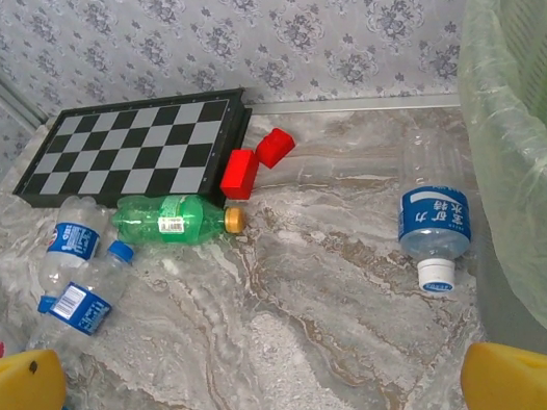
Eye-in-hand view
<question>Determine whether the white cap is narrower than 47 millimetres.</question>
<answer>Yes</answer>
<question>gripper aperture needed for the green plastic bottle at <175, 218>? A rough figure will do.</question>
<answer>A gripper closing on the green plastic bottle at <175, 218> needs an opening of about 56 millimetres.</answer>
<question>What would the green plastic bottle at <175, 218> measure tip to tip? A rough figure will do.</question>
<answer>The length of the green plastic bottle at <175, 218> is about 165 millimetres.</answer>
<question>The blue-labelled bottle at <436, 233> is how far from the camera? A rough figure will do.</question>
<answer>As far as I can tell, the blue-labelled bottle at <436, 233> is 356 millimetres from the camera.</answer>
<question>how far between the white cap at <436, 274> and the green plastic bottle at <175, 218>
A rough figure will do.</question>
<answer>The distance from the white cap at <436, 274> to the green plastic bottle at <175, 218> is 282 millimetres.</answer>
